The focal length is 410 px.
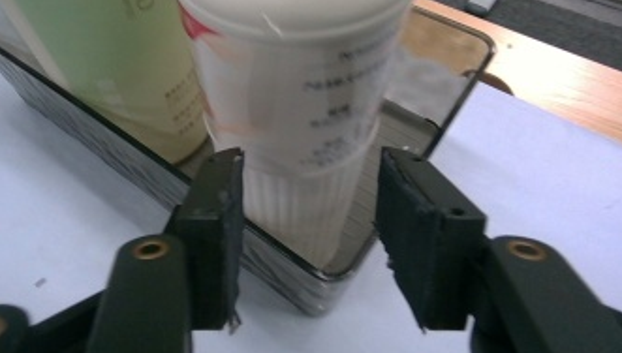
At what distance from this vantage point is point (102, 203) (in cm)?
23.6

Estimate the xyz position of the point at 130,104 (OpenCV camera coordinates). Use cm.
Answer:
(-8.7, -3.5, 18.9)

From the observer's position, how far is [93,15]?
0.147 m

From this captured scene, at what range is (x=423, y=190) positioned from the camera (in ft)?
0.281

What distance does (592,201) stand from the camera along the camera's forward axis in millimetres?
256

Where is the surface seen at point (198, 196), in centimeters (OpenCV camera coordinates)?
(-2.2, 0.4, 7.9)

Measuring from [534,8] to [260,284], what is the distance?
4.745 ft

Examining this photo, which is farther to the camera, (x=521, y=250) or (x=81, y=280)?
(x=81, y=280)

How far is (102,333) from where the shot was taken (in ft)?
0.169

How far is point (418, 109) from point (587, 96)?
147 millimetres

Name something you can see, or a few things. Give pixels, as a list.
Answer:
- cream bottle (301, 74)

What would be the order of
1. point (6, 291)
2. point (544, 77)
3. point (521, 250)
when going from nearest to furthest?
point (521, 250), point (6, 291), point (544, 77)

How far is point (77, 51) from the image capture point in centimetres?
15.9

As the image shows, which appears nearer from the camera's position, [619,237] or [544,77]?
[619,237]

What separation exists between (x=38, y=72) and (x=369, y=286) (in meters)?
0.201

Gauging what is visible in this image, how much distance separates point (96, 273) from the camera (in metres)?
0.216

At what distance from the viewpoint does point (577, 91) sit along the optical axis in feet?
1.071

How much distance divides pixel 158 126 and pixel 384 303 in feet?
0.493
